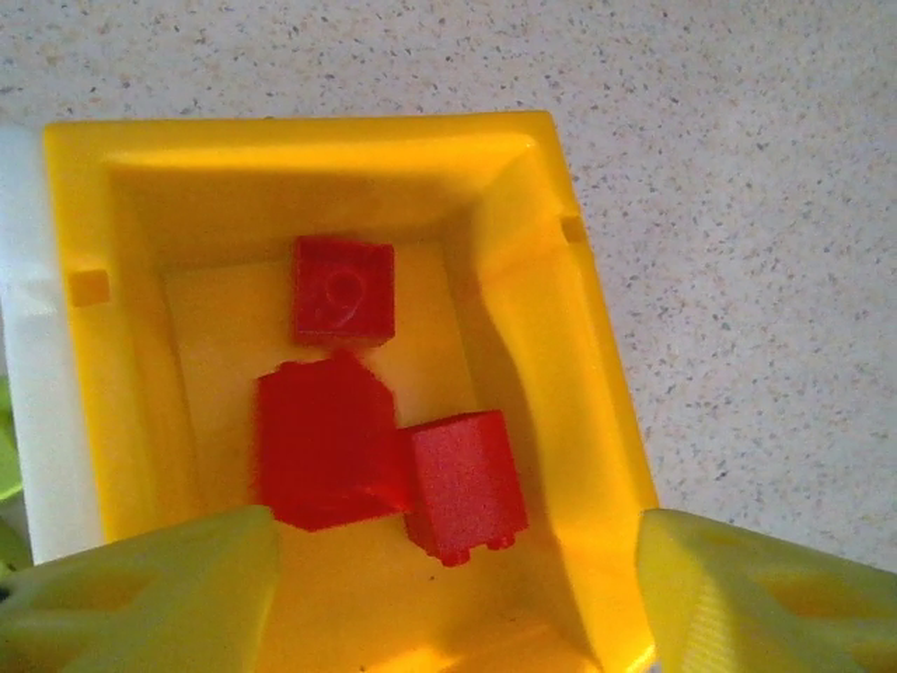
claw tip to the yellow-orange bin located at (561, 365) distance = 7.4 centimetres.
